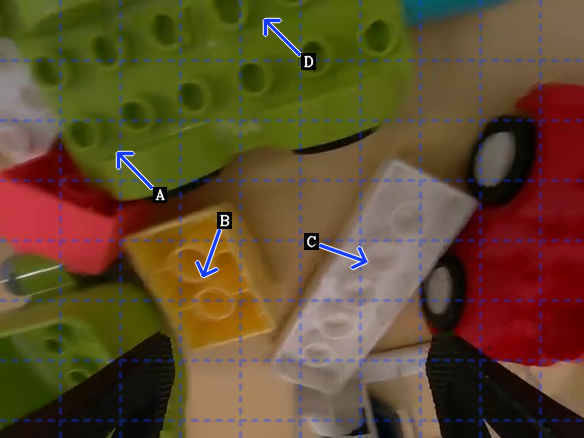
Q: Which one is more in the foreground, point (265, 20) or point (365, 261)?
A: point (265, 20)
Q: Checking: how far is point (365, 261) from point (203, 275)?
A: 55 millimetres
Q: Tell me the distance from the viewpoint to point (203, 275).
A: 116 millimetres
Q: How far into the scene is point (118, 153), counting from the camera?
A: 96 millimetres
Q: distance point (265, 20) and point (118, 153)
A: 52 millimetres
